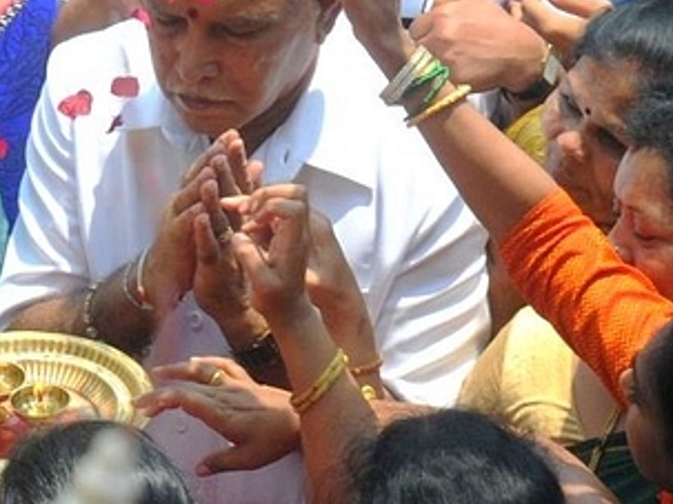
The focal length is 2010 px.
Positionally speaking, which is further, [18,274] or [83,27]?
[83,27]

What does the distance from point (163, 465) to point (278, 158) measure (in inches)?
50.6

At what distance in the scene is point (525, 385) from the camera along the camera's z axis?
12.2ft

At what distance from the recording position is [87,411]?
350cm

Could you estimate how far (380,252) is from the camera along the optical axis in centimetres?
405

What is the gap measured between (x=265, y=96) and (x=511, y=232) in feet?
2.08

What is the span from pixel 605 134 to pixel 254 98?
0.70 metres

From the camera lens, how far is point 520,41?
14.8ft

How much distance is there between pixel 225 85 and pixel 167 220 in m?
0.39

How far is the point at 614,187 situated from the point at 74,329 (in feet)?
3.53

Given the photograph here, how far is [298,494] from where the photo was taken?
3800 mm

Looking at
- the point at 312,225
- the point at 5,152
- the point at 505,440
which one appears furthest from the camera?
the point at 5,152

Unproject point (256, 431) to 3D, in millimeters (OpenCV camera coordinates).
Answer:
(-141, 318, 3556)

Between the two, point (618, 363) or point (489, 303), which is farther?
point (489, 303)

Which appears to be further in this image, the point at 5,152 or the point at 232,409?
the point at 5,152

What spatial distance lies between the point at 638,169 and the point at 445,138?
0.36m

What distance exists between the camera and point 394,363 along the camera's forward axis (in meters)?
4.01

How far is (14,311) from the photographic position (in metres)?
4.00

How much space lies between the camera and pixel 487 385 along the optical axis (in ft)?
12.5

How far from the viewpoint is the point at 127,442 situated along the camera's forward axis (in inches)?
116

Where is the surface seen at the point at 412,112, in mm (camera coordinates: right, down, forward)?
(140, -260, 3745)

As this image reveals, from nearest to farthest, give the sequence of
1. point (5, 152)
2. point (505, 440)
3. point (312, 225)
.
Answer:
point (505, 440) < point (312, 225) < point (5, 152)

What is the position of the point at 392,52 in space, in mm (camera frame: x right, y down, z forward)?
(104, -373, 3760)
